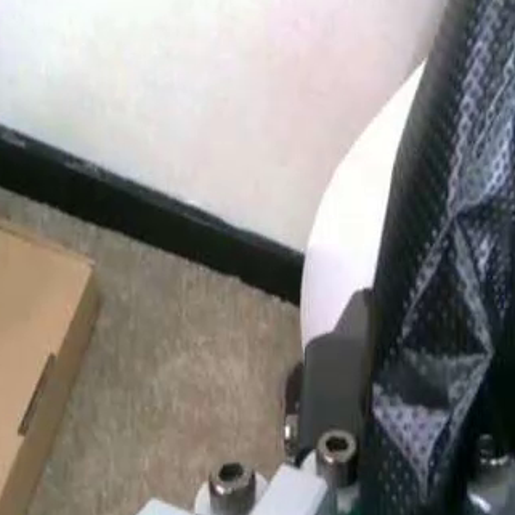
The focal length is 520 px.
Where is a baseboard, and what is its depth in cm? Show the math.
Location: (34, 169)
Opposite edges: (88, 220), (108, 172)
Size in the image = sqrt((108 - 88)^2 + (220 - 172)^2) = 52 px
Real size ≈ 4.6 cm
Depth = focal length * real size / size in the image = 520 * 4.6 / 52 = 46.0 cm
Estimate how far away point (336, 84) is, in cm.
38.0
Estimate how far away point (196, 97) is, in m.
0.396
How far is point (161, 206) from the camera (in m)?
0.470
